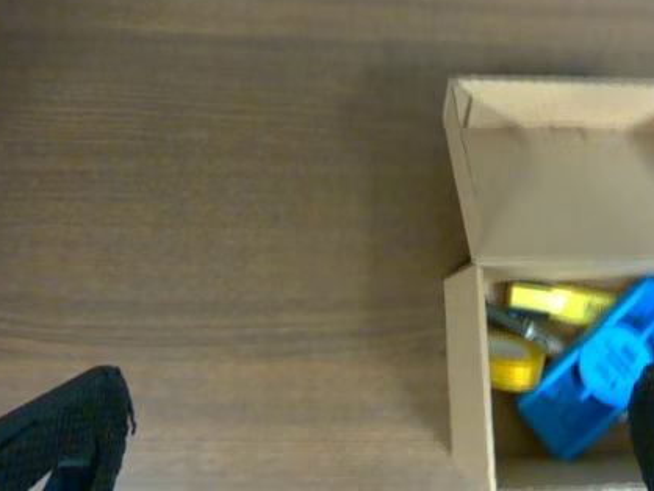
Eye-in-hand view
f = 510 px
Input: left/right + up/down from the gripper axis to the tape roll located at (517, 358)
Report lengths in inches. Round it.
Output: right: 4 inches / down: 7 inches
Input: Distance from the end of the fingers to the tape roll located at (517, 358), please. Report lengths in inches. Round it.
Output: approximately 11 inches
